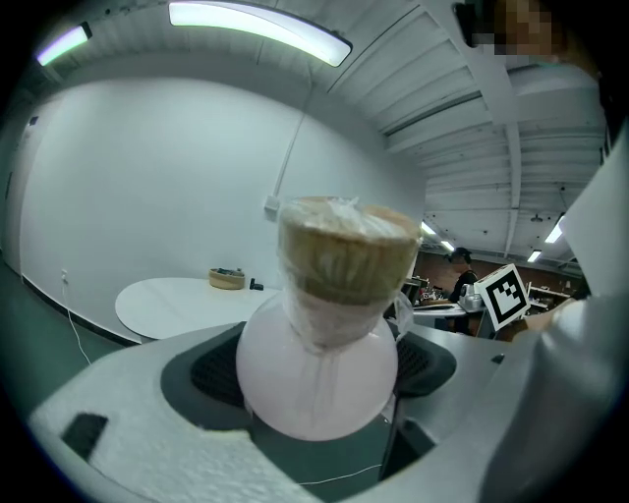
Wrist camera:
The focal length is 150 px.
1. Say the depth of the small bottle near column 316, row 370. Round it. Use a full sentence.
The estimated depth of the small bottle near column 316, row 370 from the camera is 6 centimeters.
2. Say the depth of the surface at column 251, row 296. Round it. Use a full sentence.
The estimated depth of the surface at column 251, row 296 from the camera is 81 centimeters.
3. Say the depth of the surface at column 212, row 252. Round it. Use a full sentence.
The estimated depth of the surface at column 212, row 252 from the camera is 84 centimeters.
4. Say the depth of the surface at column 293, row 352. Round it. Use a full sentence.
The estimated depth of the surface at column 293, row 352 from the camera is 6 centimeters.
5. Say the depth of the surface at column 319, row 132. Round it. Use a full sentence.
The estimated depth of the surface at column 319, row 132 from the camera is 105 centimeters.
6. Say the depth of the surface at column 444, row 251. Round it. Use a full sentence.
The estimated depth of the surface at column 444, row 251 from the camera is 389 centimeters.
